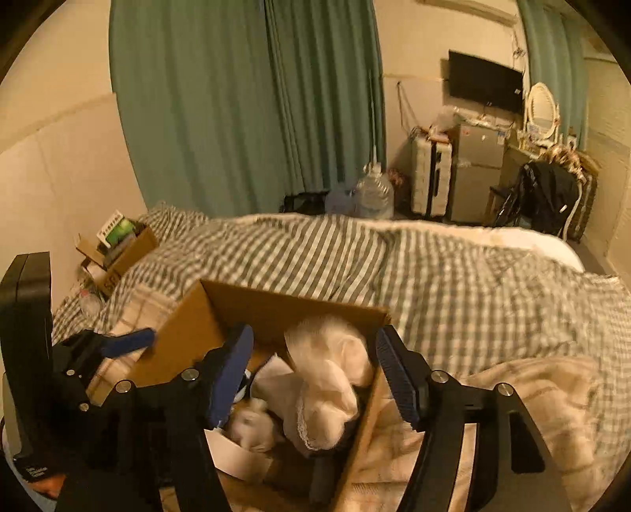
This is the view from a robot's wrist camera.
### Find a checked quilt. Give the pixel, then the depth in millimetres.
column 434, row 268, 327 mm

